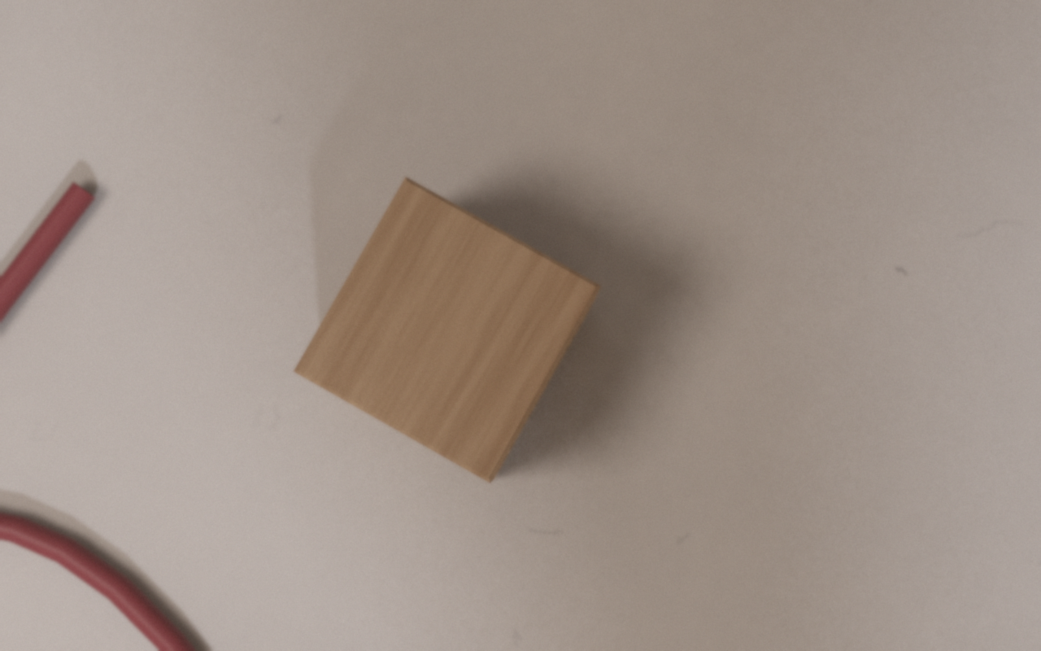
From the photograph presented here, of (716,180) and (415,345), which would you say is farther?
(716,180)

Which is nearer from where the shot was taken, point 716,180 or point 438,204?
point 438,204

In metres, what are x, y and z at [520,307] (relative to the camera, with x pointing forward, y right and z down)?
(0.244, 0.000, -0.003)

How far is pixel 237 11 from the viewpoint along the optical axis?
11.29 inches

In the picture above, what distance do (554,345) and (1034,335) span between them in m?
0.100

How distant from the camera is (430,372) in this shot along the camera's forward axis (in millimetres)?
243

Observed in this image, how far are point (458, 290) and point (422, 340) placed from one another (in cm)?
1.0

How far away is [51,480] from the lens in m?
0.279

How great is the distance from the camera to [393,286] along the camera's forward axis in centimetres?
24.5

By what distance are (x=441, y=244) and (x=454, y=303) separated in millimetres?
10

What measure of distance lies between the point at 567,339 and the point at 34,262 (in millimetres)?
106

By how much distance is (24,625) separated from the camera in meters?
0.277

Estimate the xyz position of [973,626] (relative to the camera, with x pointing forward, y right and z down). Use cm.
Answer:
(27.7, 8.5, 5.6)

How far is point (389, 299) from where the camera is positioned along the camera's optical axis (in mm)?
245

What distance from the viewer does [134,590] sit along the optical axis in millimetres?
274

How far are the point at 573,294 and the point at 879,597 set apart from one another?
0.088m

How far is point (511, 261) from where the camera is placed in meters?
0.245

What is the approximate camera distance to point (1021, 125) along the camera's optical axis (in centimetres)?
28.5

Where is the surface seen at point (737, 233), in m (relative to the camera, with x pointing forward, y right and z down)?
(0.283, 0.042, -0.018)

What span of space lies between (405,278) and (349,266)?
4.0 centimetres
